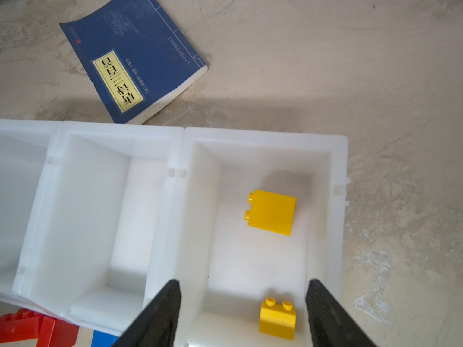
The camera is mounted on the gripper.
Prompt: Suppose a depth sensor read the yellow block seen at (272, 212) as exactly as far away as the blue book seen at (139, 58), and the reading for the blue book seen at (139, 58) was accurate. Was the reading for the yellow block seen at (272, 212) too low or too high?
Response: too high

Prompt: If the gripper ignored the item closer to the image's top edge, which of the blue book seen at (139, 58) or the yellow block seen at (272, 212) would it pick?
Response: the yellow block

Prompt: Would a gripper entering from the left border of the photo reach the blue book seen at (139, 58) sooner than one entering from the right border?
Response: yes

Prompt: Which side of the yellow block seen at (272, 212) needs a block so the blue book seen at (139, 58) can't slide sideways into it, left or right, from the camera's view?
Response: left

